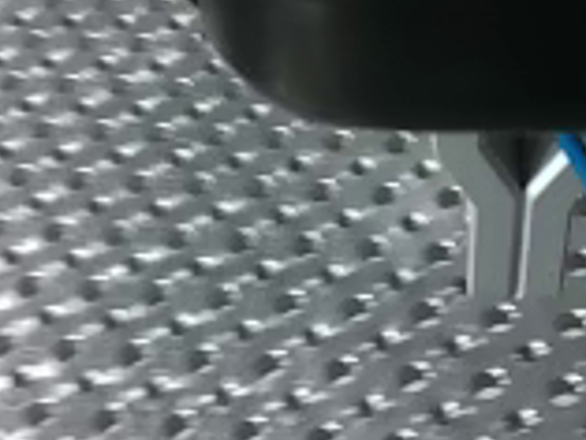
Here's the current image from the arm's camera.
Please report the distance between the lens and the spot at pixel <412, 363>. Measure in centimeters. ~30.1cm
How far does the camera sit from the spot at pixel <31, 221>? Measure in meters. ~0.364m
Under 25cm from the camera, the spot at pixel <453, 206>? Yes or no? no
